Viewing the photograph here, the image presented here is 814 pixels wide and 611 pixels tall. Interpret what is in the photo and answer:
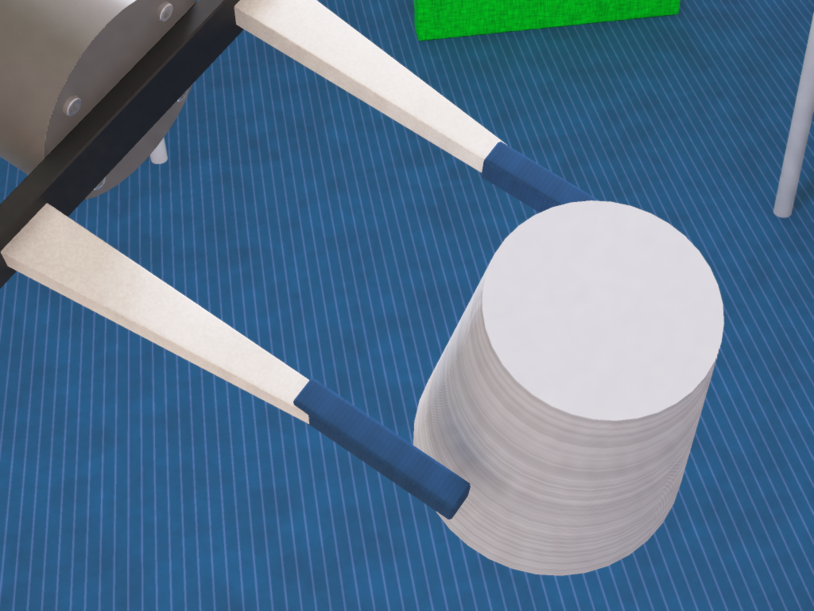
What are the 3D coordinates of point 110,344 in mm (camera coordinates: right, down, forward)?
(-427, 55, 1895)

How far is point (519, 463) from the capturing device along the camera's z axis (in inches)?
11.09

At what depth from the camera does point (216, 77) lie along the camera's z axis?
2.418m

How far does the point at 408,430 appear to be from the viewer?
5.764 feet

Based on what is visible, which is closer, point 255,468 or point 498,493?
point 498,493

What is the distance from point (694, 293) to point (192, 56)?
0.477 ft

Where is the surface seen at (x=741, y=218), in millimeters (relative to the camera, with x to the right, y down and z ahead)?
(526, -137, 2074)

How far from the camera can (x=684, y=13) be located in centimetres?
254.6

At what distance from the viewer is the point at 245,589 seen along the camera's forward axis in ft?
5.157

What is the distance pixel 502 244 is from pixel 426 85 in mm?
76

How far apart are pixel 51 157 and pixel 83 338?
1639 millimetres

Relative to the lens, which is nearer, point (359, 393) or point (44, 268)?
point (44, 268)

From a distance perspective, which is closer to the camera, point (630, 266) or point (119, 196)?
point (630, 266)

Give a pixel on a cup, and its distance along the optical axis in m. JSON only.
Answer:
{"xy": [575, 387], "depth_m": 0.259}

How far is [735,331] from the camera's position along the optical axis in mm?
1883

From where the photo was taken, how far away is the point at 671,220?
2.074 m

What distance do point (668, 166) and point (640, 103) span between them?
0.189 m

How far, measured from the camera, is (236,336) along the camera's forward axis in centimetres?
30.2
